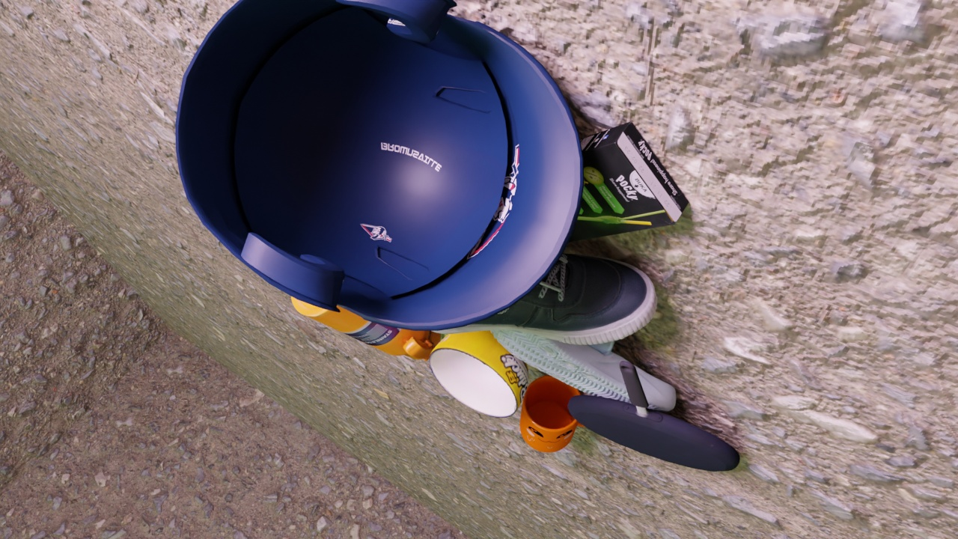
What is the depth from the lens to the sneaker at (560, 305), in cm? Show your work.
Edge pixels: (438, 331), (656, 297)
True size across the view ≈ 19.7 cm
Size in the image = √((656 - 438)² + (331 - 297)²) = 221 px
Focal length ≈ 690 px
Depth = focal length · true size / size in the image = 690 · 19.7 / 221 = 61.5 cm
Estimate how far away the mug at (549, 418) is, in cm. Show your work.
Edge pixels: (548, 375), (548, 452)
True size across the view ≈ 10.4 cm
Size in the image = 452 - 375 = 77 px
Depth = focal length · true size / size in the image = 690 · 10.4 / 77 = 93.2 cm
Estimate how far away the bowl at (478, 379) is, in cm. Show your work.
Edge pixels: (442, 337), (518, 407)
True size across the view ≈ 12.0 cm
Size in the image = √((518 - 442)² + (407 - 337)²) = 103 px
Depth = focal length · true size / size in the image = 690 · 12.0 / 103 = 80.4 cm
